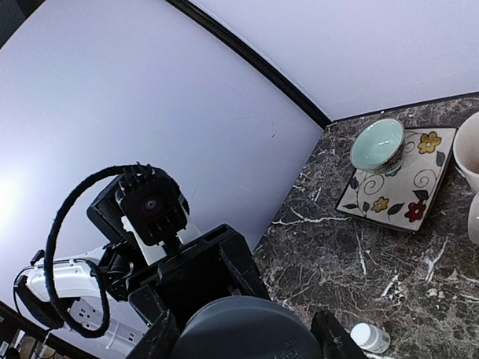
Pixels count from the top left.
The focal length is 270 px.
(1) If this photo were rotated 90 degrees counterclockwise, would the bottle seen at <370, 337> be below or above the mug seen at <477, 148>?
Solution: below
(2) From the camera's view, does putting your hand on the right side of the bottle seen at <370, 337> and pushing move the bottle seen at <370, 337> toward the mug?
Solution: no
